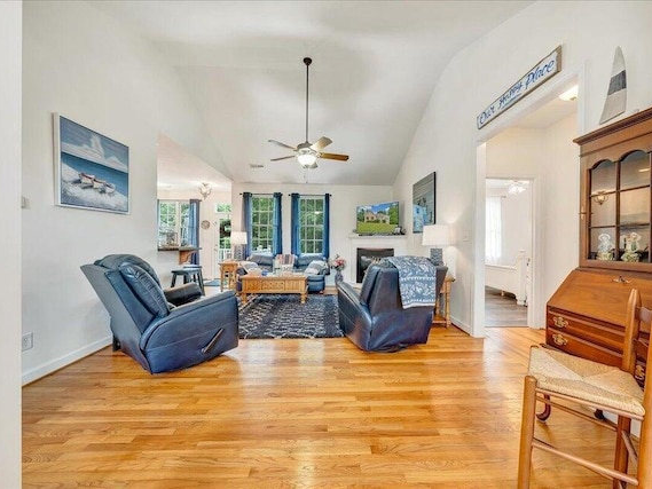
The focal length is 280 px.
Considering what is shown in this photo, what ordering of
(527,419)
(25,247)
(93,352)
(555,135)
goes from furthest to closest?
1. (555,135)
2. (93,352)
3. (25,247)
4. (527,419)

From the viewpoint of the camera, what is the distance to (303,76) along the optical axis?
4.45 meters

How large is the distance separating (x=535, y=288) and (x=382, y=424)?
3143 millimetres

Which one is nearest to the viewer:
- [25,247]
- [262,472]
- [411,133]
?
[262,472]

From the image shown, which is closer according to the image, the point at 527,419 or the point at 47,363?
the point at 527,419

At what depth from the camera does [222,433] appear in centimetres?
169

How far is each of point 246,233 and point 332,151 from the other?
3.02 m

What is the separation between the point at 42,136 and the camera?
244 centimetres

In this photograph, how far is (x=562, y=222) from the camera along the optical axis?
11.1ft

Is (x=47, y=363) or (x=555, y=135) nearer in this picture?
(x=47, y=363)

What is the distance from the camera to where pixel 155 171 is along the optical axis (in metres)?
3.92

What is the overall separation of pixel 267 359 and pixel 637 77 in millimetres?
3367

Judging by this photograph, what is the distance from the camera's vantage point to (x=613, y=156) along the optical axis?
156 cm

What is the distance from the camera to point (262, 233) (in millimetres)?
7660

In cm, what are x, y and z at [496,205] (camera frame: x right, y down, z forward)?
(430, -97, 697)

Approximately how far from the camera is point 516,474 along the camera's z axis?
1.37 m

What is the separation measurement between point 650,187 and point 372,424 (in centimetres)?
201

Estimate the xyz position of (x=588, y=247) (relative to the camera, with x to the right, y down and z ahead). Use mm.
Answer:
(1678, 23, 1753)

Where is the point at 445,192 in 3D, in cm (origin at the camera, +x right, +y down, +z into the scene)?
(179, -77, 417)

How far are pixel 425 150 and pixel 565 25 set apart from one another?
301cm

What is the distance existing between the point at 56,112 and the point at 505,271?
7.19 meters

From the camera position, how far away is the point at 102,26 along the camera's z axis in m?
3.01

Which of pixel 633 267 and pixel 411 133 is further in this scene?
pixel 411 133
